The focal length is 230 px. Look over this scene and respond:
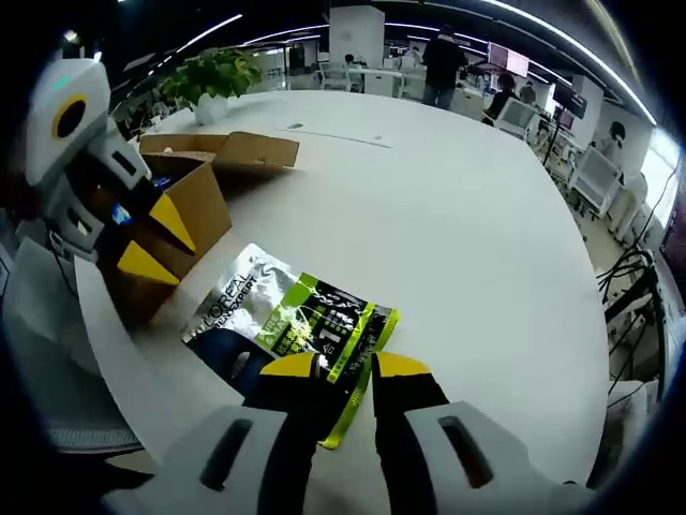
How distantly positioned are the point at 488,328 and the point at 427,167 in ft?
0.941

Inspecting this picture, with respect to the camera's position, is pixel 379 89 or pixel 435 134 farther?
pixel 379 89

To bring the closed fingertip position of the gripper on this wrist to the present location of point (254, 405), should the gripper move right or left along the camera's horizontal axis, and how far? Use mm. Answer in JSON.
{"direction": "left", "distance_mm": 41}

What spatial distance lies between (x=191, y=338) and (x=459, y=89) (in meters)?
3.034

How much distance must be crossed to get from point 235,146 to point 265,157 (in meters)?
0.059

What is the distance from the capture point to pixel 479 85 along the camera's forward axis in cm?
325.6

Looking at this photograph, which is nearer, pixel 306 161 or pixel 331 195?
pixel 331 195

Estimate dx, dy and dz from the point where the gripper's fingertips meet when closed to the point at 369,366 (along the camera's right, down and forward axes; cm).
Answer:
(0.8, 2.9, 2.6)

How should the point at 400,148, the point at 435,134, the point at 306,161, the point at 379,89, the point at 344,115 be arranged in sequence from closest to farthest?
the point at 306,161 → the point at 400,148 → the point at 435,134 → the point at 344,115 → the point at 379,89

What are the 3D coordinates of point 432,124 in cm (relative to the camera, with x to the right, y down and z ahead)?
(26.1, -37.9, 55.0)

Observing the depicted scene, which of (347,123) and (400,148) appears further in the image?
(347,123)

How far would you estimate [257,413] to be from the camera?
0.054 m

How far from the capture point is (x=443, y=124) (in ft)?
1.857

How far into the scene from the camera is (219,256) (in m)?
0.222

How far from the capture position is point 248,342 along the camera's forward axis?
16.1 centimetres

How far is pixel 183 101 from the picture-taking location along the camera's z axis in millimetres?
573

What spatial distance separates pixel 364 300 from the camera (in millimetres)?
188

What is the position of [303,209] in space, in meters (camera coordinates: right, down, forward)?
(-0.049, -0.054, 0.272)

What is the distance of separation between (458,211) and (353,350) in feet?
0.746

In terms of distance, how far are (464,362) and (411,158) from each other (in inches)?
13.66

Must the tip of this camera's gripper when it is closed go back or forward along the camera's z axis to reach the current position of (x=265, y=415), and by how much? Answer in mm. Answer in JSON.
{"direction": "back", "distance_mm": 74}

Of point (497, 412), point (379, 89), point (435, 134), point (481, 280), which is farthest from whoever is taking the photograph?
point (379, 89)

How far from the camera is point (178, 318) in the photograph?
0.171 metres

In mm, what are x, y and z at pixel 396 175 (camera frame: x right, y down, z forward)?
(81, -122, 329)

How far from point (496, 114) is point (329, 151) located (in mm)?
2308

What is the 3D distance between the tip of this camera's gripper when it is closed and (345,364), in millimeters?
39

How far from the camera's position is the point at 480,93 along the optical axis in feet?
6.262
